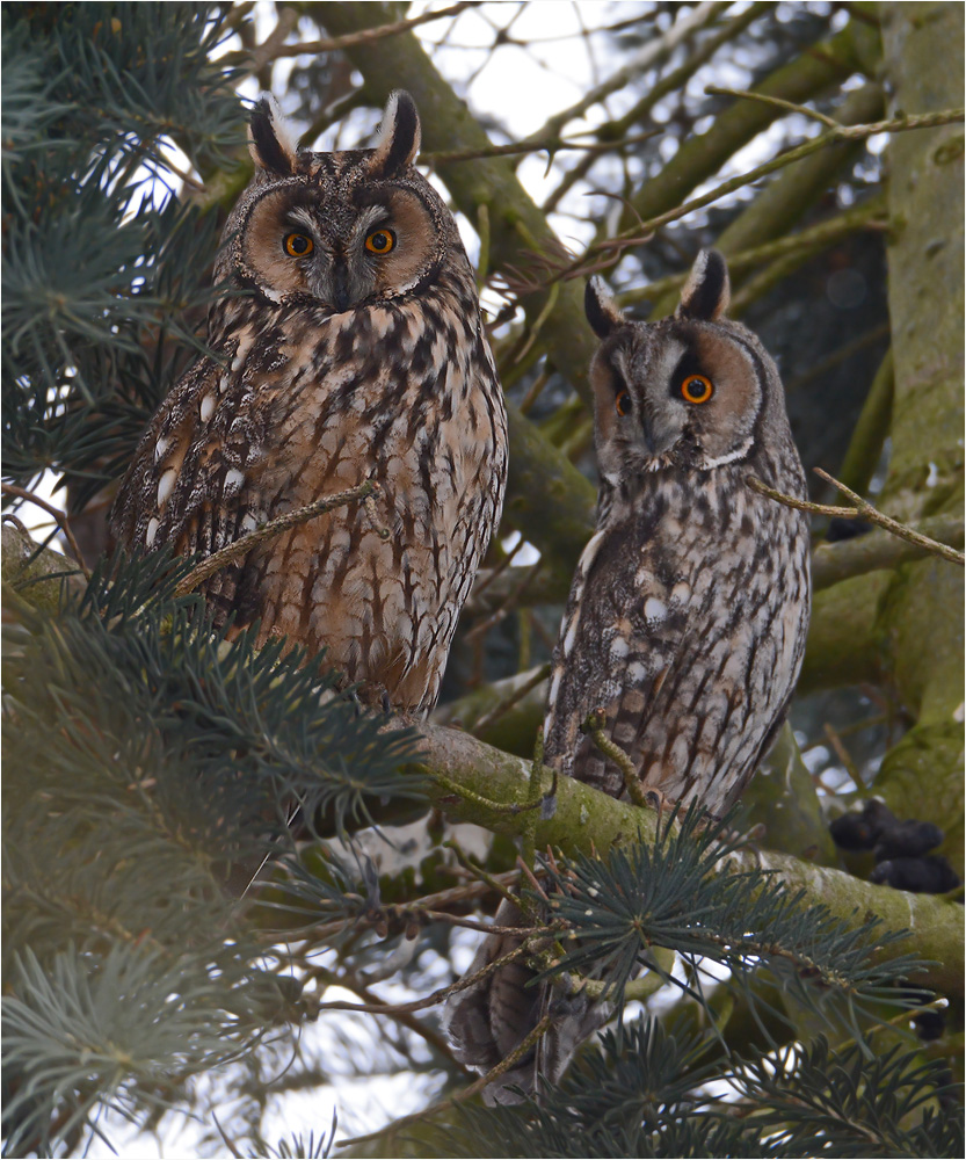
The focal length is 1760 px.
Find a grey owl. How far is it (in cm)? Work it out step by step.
Location: (662, 604)
Opposite edges: (552, 1080), (720, 256)
Size in the image = sqrt((720 - 552)**2 + (1080 - 256)**2) = 841 px
Actual size ~ 36.0 cm
Depth = focal length * actual size / size in the image = 1760 * 36.0 / 841 = 75.3 cm
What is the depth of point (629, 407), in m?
0.775
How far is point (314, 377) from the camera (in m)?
0.611
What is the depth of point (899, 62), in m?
0.957
